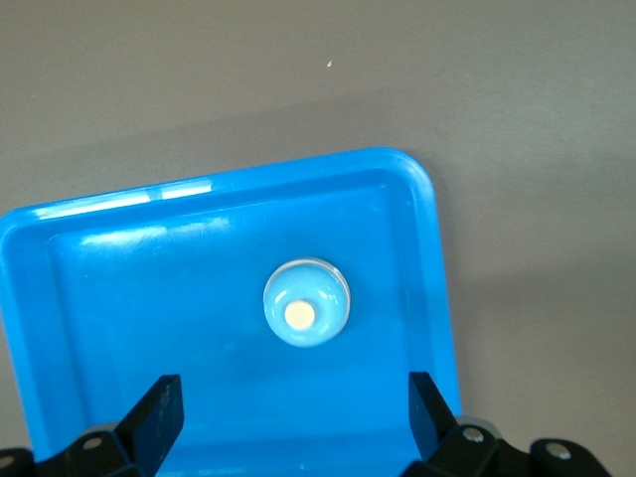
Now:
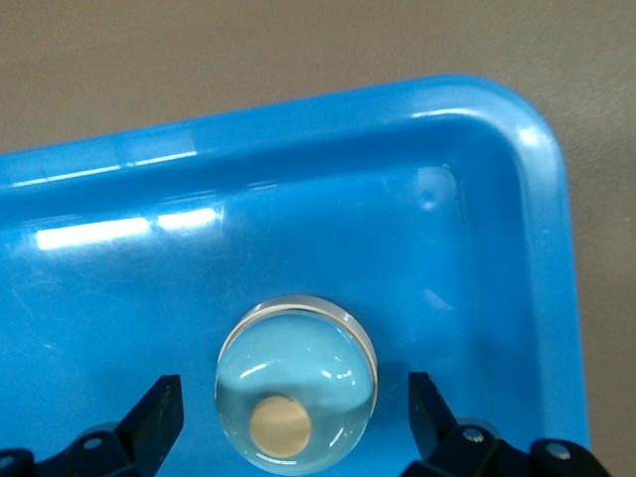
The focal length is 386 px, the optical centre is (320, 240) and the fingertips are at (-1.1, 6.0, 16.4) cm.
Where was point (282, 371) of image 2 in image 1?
[299, 292]
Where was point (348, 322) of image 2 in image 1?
[334, 271]
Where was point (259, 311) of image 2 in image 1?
[286, 265]
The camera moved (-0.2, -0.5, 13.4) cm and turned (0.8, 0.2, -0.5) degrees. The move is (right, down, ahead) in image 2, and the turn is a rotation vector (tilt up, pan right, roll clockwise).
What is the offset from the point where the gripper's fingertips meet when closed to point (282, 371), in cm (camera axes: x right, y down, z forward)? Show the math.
Match in image 1: (299, 292)
Lens distortion: small
With the camera's turn undone = (299, 292) rotated by (-0.8, -0.2, 0.5) degrees = (297, 297)
Disparity in y = 297 - 371 = -74 px
Pixels from centre = 297 - 240 = 57 px
Depth = (focal length * move down - pixels from centre * move ahead) / disparity = (386 * (-0.5) - 57 * 13.4) / (-74) = (-193 - 763.8) / (-74) = -956.8 / (-74) = 12.9 cm
Right of the camera = (x - centre x) * depth / focal length = (282 - 320) * 12.9 / 386 = -1.3 cm
Down from the camera = (y - centre y) * depth / focal length = (371 - 240) * 12.9 / 386 = 4.4 cm
From the fingertips = (right, down, depth) - fingertips = (-1.3, 4.4, 12.9) - (-1.1, 6.0, 16.4) = (-0.2, -1.6, -3.5) cm
Between the fingers? no
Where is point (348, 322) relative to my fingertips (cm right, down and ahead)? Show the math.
Match in image 1: (334, 271)
Lens distortion: small
With the camera's turn undone = (334, 271) rotated by (-0.8, -0.2, 0.5) degrees = (332, 277)
Disparity in y = 277 - 322 = -45 px
Pixels from centre = 277 - 240 = 37 px
Depth = (focal length * move down - pixels from centre * move ahead) / disparity = (386 * (-0.5) - 37 * 13.4) / (-45) = (-193 - 495.8) / (-45) = -688.8 / (-45) = 15.3 cm
Right of the camera = (x - centre x) * depth / focal length = (348 - 320) * 15.3 / 386 = 1.1 cm
Down from the camera = (y - centre y) * depth / focal length = (322 - 240) * 15.3 / 386 = 3.3 cm
From the fingertips = (right, down, depth) - fingertips = (1.1, 3.3, 15.3) - (-1.1, 6.0, 16.4) = (2.2, -2.7, -1.1) cm
Between the fingers? no
